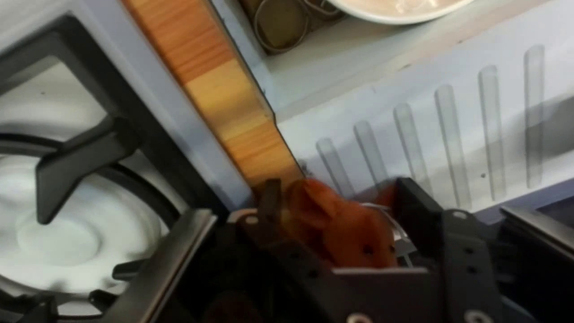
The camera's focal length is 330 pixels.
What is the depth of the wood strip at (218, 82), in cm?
13.2
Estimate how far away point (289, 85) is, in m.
0.167
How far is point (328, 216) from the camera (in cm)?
14.3
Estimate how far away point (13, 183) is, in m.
0.121
